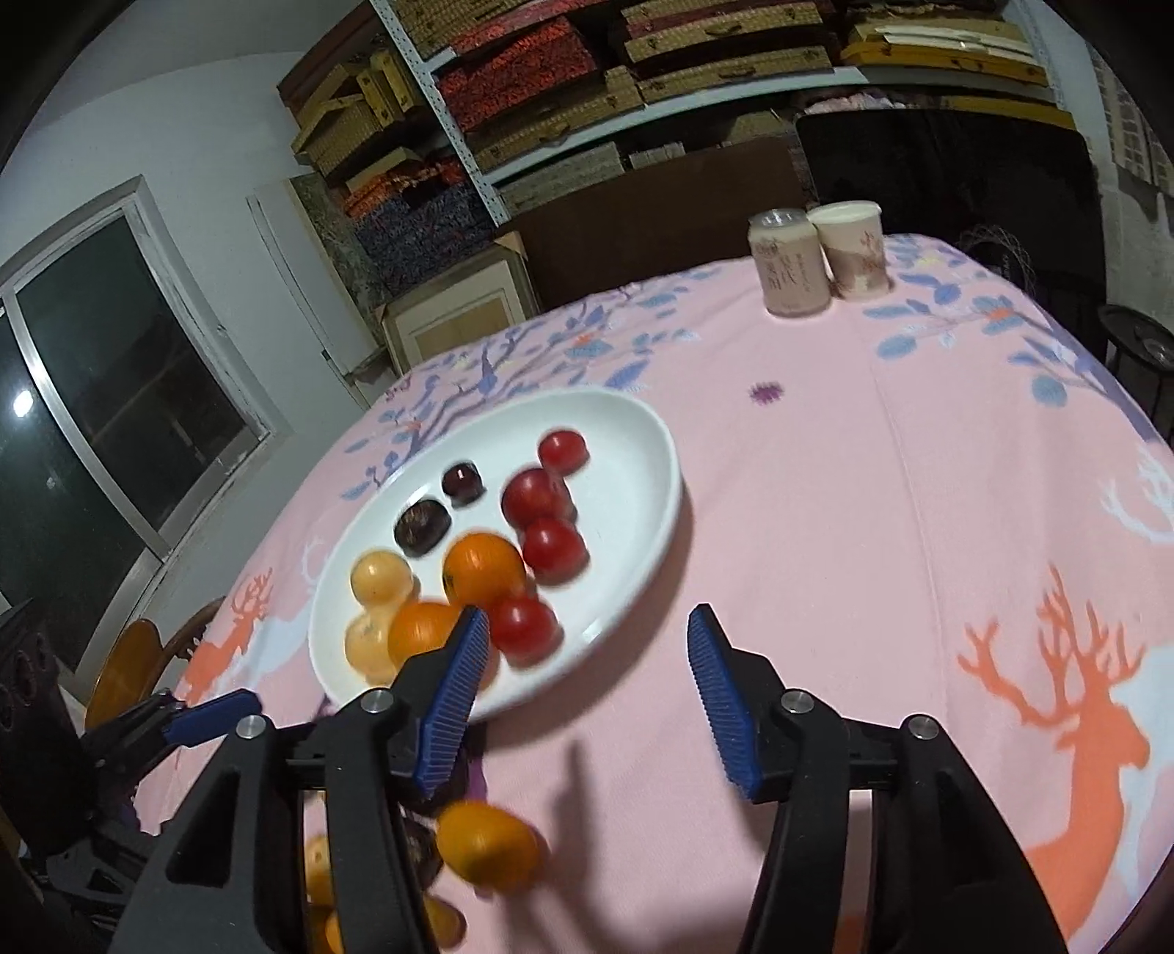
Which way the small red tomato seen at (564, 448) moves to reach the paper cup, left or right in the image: right.
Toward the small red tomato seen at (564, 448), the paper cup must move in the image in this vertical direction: down.
